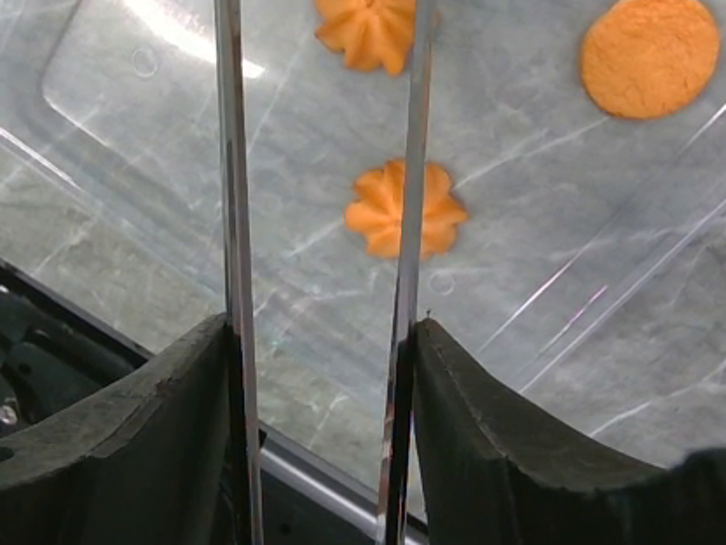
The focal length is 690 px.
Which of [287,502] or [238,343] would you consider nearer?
[238,343]

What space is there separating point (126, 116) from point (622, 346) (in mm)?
216

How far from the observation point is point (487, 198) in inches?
10.19

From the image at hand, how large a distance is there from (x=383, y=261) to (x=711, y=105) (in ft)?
0.426

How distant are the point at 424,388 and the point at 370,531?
23.4cm

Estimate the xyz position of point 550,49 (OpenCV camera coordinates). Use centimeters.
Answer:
(6.5, -7.7, 23.5)

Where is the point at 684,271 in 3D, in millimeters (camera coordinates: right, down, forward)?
(122, 0, 263)

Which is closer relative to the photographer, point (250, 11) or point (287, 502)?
point (250, 11)

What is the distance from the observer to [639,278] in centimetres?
26.5

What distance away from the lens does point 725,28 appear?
227 mm

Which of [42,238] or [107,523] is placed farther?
[42,238]

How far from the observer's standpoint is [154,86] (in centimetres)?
25.6

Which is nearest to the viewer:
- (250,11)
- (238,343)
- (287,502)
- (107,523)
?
(107,523)

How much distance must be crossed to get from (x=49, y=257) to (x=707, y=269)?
26.7cm

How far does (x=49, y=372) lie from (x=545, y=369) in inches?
8.61

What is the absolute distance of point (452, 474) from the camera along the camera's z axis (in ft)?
0.293

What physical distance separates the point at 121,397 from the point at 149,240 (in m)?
0.196

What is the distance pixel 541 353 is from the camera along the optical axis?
0.284m

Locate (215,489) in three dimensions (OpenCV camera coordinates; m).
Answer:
(-0.027, 0.040, 0.128)

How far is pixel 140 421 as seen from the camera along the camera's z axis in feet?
0.288

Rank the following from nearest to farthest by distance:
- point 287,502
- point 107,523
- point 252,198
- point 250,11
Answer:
point 107,523 < point 250,11 < point 252,198 < point 287,502

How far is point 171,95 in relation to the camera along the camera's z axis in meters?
0.256

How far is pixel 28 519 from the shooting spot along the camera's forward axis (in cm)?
5.5
